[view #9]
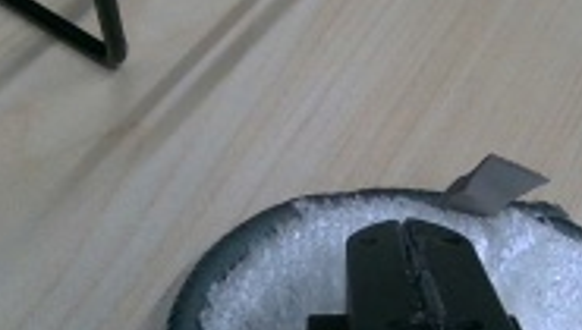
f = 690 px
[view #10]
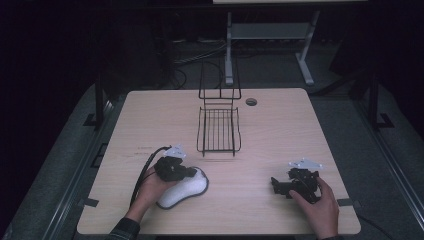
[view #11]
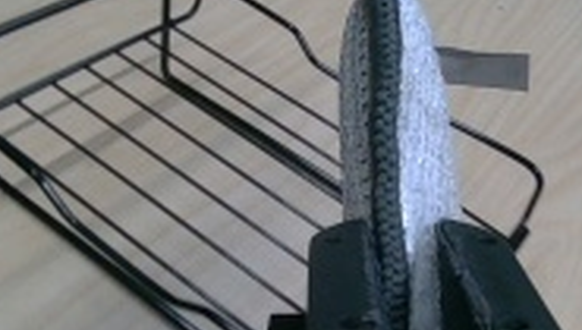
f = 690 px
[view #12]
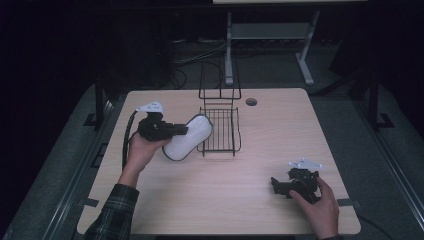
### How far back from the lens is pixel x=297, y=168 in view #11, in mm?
330

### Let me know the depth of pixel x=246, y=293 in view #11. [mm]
275

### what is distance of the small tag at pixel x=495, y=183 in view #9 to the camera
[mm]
115

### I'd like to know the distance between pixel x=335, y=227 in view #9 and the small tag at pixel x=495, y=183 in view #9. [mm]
29

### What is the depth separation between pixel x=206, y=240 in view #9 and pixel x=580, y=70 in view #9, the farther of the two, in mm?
33

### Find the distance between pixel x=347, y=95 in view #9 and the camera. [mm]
156

